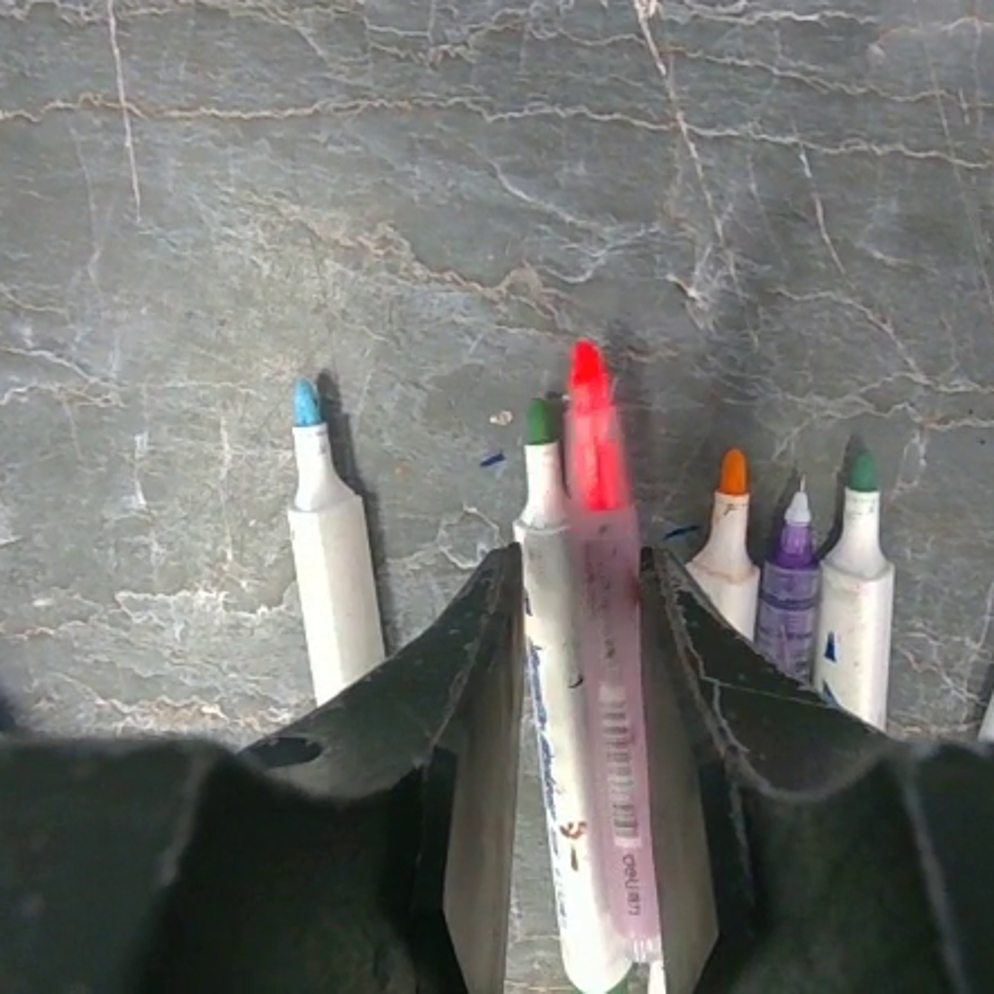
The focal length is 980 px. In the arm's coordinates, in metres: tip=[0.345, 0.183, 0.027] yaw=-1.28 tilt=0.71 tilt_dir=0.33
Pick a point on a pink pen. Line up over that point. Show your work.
Pink pen: pixel (594, 441)
Going straight down, the gripper lands at: (582, 566)
Gap right in the picture ≈ 0.002 m
Gap up in the picture ≈ 0.021 m
Picture right, in the arm's axes = (cos(yaw), sin(yaw)) = (cos(-1.28), sin(-1.28)) = (0.287, -0.958)
Picture up, in the arm's axes = (-sin(yaw), cos(yaw)) = (0.958, 0.287)
Move = gap right * picture right + gap up * picture up = 0.002 * (0.287, -0.958) + 0.021 * (0.958, 0.287) = (0.021, 0.004) m
New position = tip + move = (0.345, 0.183) + (0.021, 0.004) = (0.366, 0.187) m
Length of the move = sqrt(0.021^2 + 0.004^2) = 0.021 m
Lined up already (within 0.02 m)? 0.021 >= 0.02, so no
